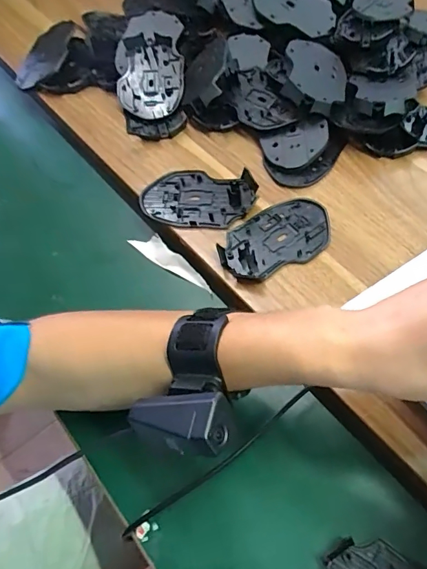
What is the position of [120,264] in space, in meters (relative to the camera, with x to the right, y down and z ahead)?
(-0.088, -0.018, 0.466)

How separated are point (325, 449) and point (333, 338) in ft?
0.501

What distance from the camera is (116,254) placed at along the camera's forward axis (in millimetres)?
473

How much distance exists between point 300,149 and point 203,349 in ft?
0.932

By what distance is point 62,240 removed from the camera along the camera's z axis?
49.0 cm

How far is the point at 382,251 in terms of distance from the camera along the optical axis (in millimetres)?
394

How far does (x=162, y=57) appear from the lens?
55.7 cm

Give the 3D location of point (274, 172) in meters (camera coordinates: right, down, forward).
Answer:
(0.070, -0.117, 0.462)

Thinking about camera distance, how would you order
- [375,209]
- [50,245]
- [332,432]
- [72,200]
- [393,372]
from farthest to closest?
[72,200]
[50,245]
[375,209]
[332,432]
[393,372]

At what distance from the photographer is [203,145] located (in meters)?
0.506

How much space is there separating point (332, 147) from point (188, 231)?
0.600 ft

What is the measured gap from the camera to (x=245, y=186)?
452mm

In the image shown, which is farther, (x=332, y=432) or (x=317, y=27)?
(x=317, y=27)

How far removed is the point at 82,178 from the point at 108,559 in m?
0.442

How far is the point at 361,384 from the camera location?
8.98 inches

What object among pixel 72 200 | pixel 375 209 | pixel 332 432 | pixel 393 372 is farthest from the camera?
pixel 72 200

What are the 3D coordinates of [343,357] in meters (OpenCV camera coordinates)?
(0.074, 0.041, 0.229)

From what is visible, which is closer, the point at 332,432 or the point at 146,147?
the point at 332,432

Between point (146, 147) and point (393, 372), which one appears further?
point (146, 147)

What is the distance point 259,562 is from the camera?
11.86 inches

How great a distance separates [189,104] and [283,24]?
166 millimetres

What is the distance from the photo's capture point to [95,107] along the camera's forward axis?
55.5cm

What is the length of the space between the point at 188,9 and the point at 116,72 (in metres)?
0.146
